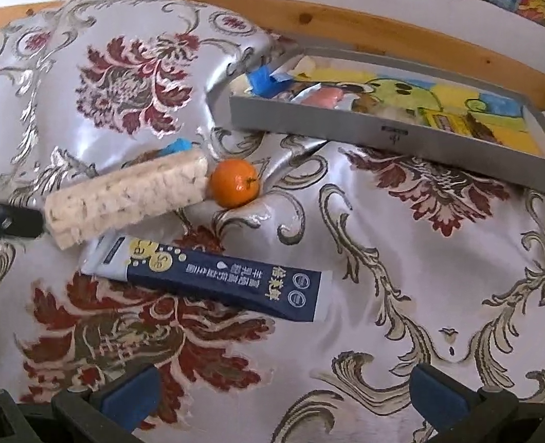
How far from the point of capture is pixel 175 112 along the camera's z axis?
0.399 metres

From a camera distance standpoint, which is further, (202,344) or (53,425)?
(202,344)

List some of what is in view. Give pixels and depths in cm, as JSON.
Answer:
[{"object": "blue sachet", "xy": [224, 282], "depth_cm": 24.9}, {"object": "tangerine", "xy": [235, 183], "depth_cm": 27.7}, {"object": "cloth", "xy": [435, 280], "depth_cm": 25.6}, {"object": "rice bar", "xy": [127, 197], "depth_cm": 26.4}, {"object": "grey tray", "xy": [384, 138], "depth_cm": 34.3}]

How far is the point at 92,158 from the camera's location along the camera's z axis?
327 mm

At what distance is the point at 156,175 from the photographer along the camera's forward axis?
0.268 meters

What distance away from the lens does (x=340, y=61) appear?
55.0cm

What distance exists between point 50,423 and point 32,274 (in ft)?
0.658

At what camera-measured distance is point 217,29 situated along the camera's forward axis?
18.77 inches

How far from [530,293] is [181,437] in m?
0.249

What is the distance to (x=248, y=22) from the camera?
1.737ft

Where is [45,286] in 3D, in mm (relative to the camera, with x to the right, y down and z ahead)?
(-158, 40, 231)

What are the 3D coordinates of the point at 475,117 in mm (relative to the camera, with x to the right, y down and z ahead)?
(263, -145, 443)

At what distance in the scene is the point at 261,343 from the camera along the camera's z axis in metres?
0.208

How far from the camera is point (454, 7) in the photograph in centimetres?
51.2

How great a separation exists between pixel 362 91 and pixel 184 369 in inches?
16.73

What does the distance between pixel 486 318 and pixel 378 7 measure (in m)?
0.540

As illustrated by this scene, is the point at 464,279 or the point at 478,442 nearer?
the point at 478,442
